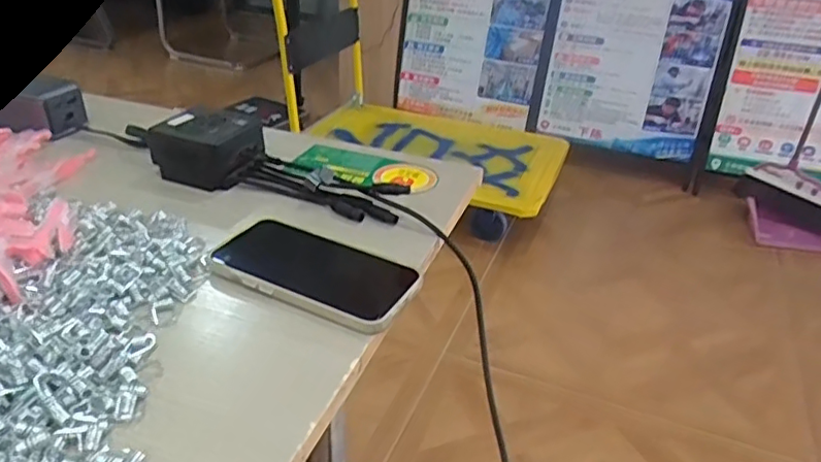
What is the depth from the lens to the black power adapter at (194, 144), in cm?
58.3
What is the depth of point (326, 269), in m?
0.448
